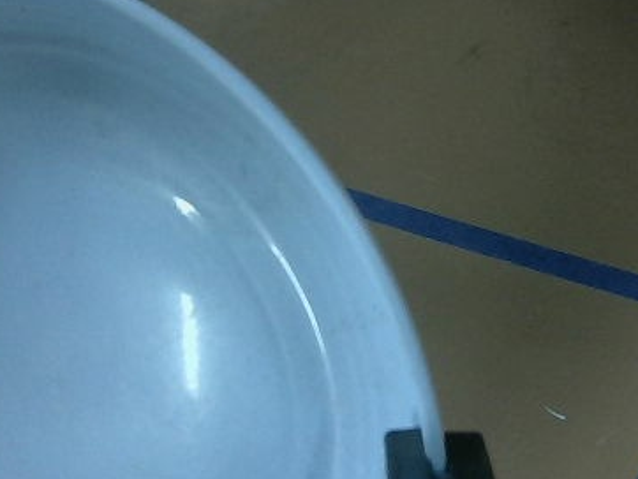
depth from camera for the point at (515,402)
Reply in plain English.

The estimated depth of the point at (515,402) from the camera is 12.4 in.

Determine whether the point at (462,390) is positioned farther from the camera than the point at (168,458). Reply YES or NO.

YES

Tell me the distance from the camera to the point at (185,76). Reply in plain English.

Seen from the camera, the point at (185,76) lies at a depth of 6.5 in.

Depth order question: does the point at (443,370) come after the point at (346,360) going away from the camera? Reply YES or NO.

YES

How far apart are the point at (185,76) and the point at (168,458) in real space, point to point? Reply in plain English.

The actual distance between the point at (185,76) and the point at (168,458) is close to 3.5 in.

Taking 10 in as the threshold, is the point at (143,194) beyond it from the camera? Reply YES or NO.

NO

